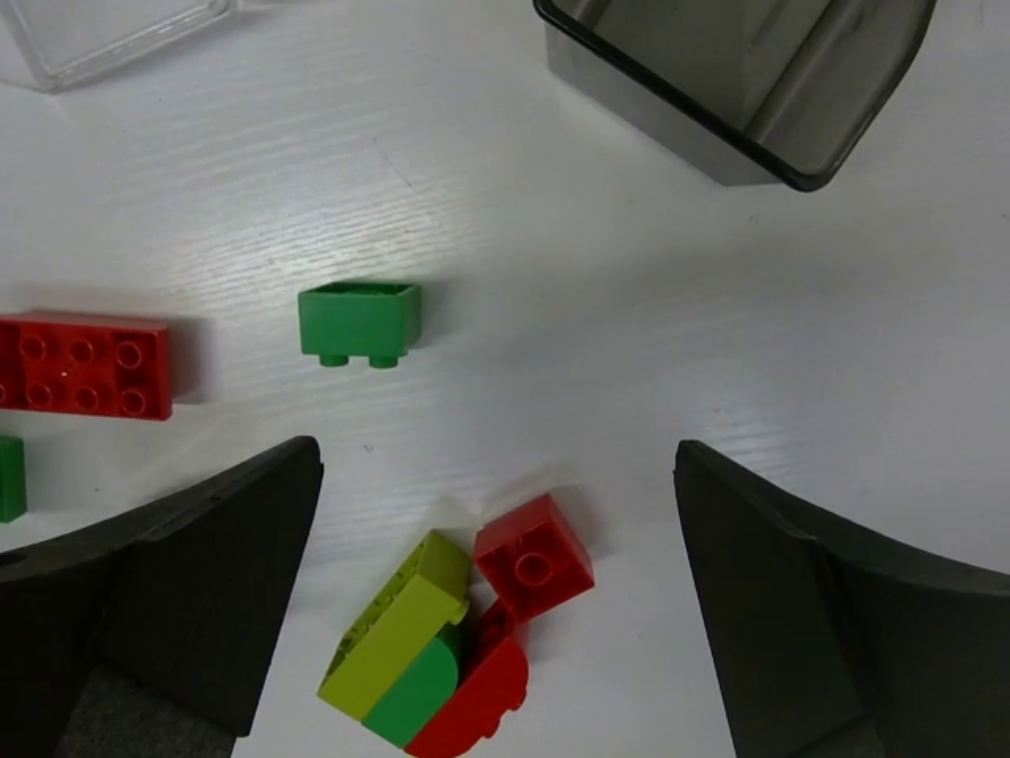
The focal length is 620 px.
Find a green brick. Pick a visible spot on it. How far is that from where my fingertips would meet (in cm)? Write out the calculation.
Where the fingertips would meet: pixel (494, 454), depth ≈ 14.9 cm
Green brick: pixel (7, 479), depth ≈ 22.9 cm
Ahead = object depth − fingertip depth = 22.9 − 14.9 = 8.0 cm
Right of the fingertips ≈ -18.5 cm
Down from the fingertips ≈ 2.0 cm
Total distance = √(ahead² + right² + down²) = √(8.0² + (-18.5)² + 2.0²) = 20.3 cm
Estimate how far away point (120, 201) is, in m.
0.21
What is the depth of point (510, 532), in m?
0.22
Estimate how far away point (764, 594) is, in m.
0.10
